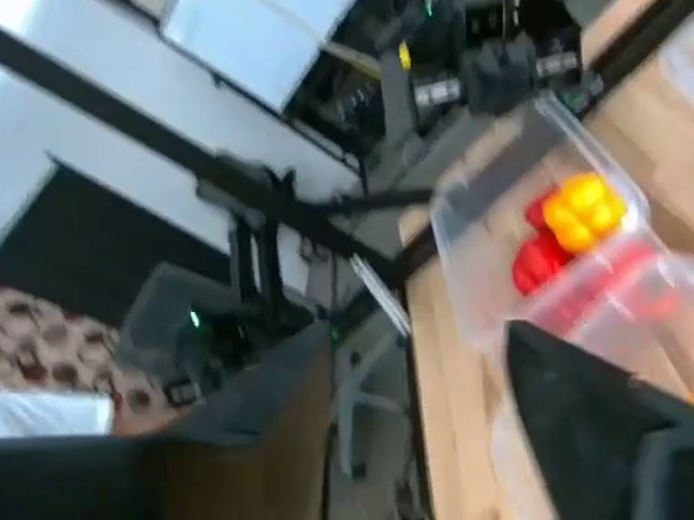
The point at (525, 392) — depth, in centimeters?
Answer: ~9.2 cm
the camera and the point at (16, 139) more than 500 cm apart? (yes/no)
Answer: no
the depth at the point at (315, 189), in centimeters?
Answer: ~418.6 cm
